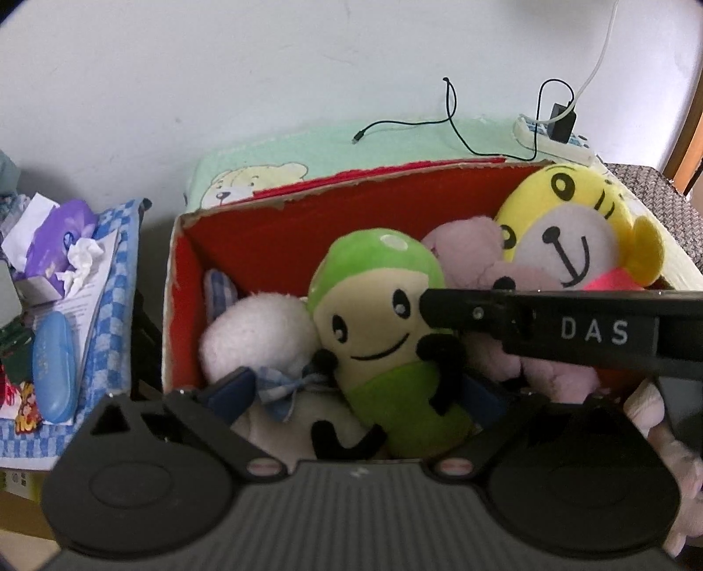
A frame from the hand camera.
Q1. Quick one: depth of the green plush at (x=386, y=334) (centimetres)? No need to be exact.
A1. Roughly 14 cm

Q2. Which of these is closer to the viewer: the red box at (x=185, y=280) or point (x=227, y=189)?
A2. The red box at (x=185, y=280)

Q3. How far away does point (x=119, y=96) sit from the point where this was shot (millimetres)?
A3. Roughly 353 mm

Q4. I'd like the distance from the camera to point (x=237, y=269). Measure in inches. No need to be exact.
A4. Roughly 9 in

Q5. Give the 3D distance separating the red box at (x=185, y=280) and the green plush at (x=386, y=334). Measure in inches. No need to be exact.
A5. Roughly 4 in

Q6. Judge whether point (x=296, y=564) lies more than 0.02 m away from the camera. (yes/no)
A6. Yes

